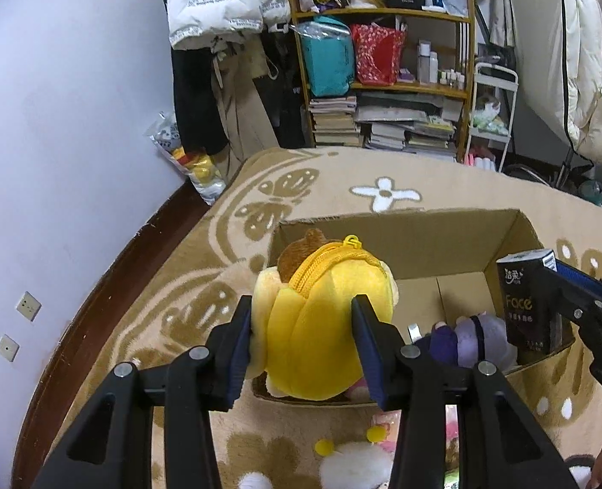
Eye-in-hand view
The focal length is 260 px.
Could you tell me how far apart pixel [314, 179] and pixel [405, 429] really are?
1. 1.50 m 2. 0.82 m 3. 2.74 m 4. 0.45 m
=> 4. 0.45 m
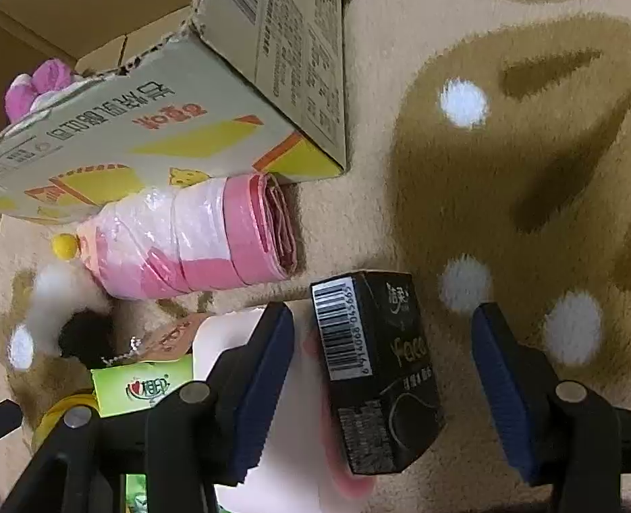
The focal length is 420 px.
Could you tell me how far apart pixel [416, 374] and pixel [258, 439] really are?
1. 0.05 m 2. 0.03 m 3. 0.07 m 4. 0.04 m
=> 3. 0.07 m
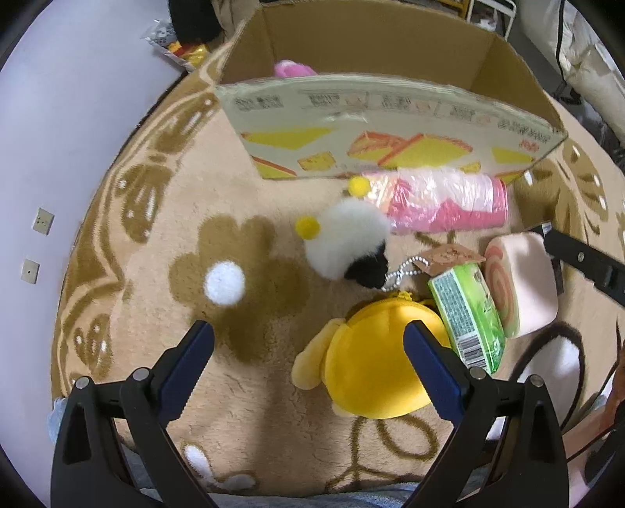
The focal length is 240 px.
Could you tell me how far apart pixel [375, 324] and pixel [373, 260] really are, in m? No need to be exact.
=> 0.04 m
